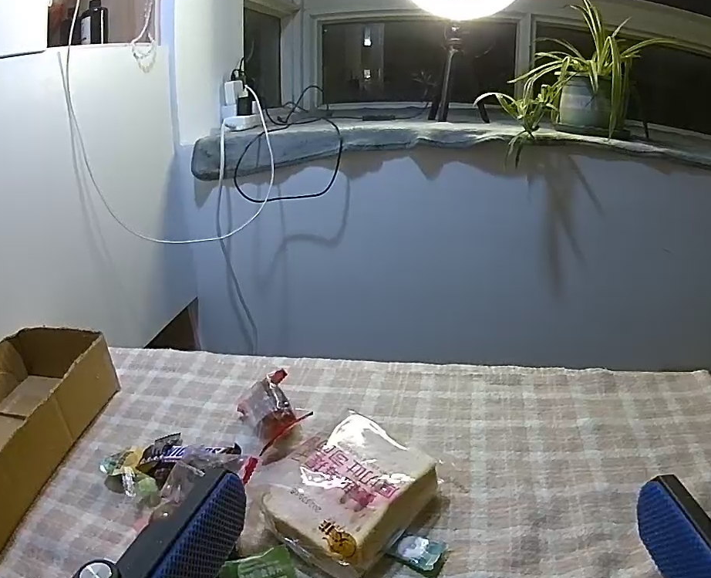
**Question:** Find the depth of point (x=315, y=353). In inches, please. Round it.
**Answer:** 38

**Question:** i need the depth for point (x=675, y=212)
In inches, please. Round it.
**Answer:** 27

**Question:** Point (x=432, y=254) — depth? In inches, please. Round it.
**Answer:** 33

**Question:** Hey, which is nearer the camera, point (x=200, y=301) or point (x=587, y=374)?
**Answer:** point (x=587, y=374)

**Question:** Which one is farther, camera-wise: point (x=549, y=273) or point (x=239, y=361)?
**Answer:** point (x=549, y=273)

